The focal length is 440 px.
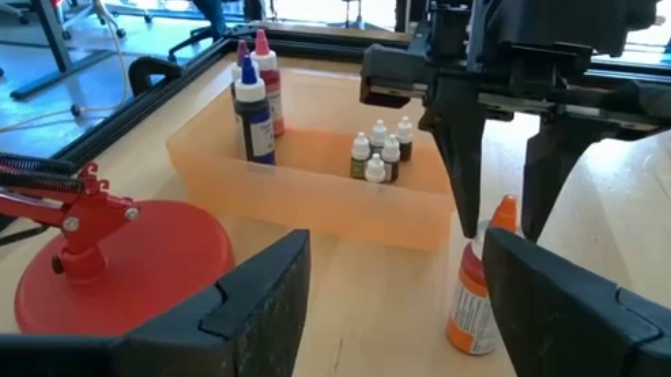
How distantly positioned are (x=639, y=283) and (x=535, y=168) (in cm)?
17.4

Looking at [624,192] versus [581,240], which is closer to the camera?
[581,240]

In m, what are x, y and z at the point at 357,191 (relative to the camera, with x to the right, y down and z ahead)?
(0.017, 0.002, 0.337)

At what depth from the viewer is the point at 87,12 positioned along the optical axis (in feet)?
11.455

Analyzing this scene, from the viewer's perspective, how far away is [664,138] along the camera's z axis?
533 millimetres

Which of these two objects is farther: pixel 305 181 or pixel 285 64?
pixel 285 64

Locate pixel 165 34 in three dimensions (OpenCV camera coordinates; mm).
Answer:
(-1316, -1192, 3378)

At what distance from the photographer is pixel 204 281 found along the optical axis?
11.89 inches

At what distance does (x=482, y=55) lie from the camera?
24.2 centimetres

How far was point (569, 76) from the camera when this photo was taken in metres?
0.248

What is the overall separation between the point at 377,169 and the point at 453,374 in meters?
0.184

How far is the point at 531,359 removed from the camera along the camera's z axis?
0.268 feet

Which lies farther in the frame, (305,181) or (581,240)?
(581,240)

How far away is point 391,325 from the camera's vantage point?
1.011 ft

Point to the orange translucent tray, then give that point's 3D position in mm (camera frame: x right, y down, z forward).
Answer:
[313,180], at (-17, -7, 343)

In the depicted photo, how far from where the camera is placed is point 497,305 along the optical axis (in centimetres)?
9.5

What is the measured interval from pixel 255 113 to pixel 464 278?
0.254m

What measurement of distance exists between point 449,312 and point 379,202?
0.312ft
